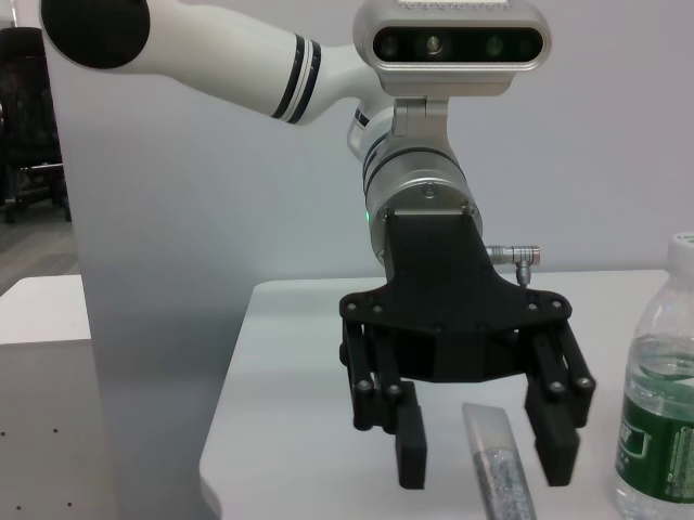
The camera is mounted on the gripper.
please estimate depth for point (74, 112)
Tell me briefly. About 0.754 meters from the camera.
Point (168, 215) is how far from the camera? Tell me briefly. That's 0.800 meters.
Where along the depth axis is point (375, 332), counting from the camera? Tell me briefly. Roughly 0.270 meters from the viewpoint.
Give me the range from the camera to point (51, 354). Tell me briefly. 1.194 meters.
Along the viewing direction, how far away is point (498, 121)? Tell me briefly. 0.801 meters from the camera.
Estimate, in the real 3D scene, the distance from point (498, 121) to point (286, 337). Tell me briefly. The distance is about 0.372 meters.
Could you estimate how far point (56, 233) is from the camera? Tell me briefly. It's 3.861 meters away.
From the camera, how far is point (286, 337)? Tell me briefly. It's roughly 0.667 meters from the lens.
